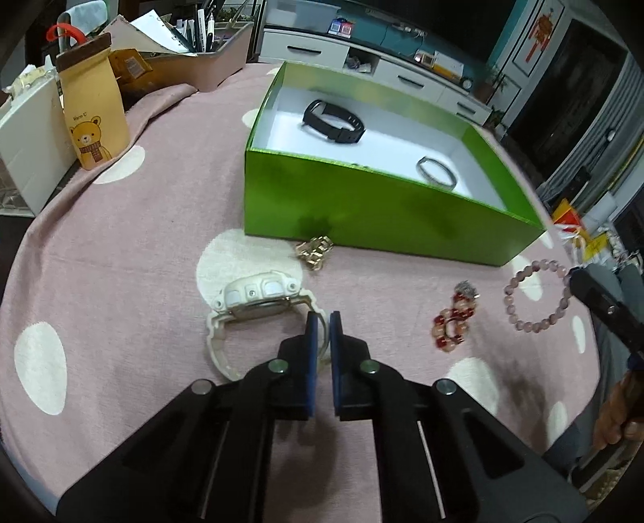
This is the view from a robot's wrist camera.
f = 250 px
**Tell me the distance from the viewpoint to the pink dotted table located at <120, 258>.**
5.3 inches.

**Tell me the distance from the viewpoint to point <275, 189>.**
5.4 inches.

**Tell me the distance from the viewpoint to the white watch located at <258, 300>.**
4.5 inches.

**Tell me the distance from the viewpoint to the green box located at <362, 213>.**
6.2 inches.

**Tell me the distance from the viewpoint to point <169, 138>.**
8.3 inches.

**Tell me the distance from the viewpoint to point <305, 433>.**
4.5 inches.

